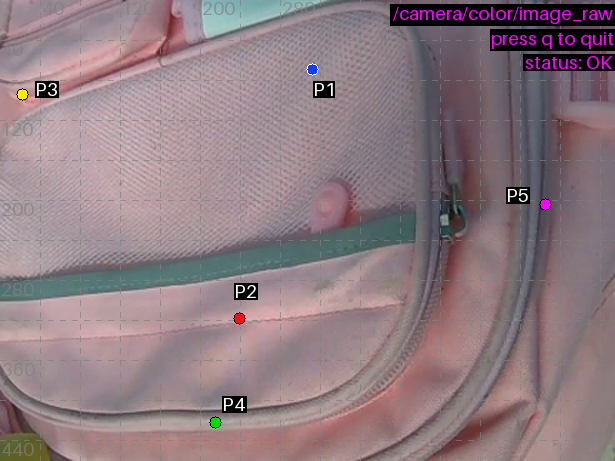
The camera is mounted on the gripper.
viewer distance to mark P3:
11.3 in
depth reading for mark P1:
7.9 in
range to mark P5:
6.9 in
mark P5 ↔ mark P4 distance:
5.0 in
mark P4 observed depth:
7.4 in
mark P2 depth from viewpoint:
7.5 in
